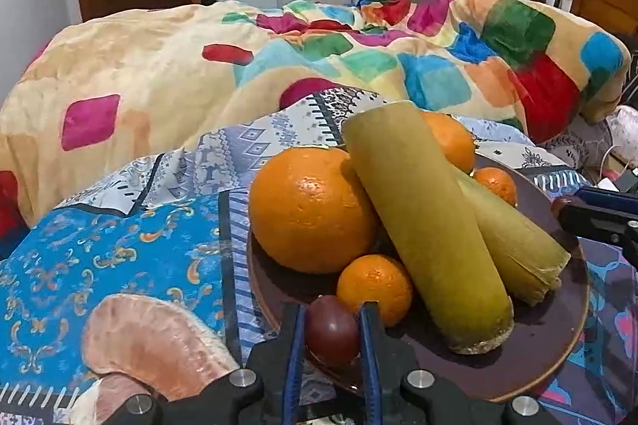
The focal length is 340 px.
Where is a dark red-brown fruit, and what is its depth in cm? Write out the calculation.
Location: (332, 330)
Endpoints: (332, 295), (332, 366)
Apparent span = 366 − 295 = 71 px
Physical span ≈ 2.5 cm
Depth = focal length × physical span ÷ apparent span = 340 × 2.5 ÷ 71 = 12.0 cm
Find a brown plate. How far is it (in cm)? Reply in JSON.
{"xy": [543, 338], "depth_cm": 14.2}
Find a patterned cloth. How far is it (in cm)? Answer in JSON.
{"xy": [133, 84], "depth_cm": 39.4}
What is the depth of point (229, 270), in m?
0.187
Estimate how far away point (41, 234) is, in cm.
23.4
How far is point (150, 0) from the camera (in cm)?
174.4
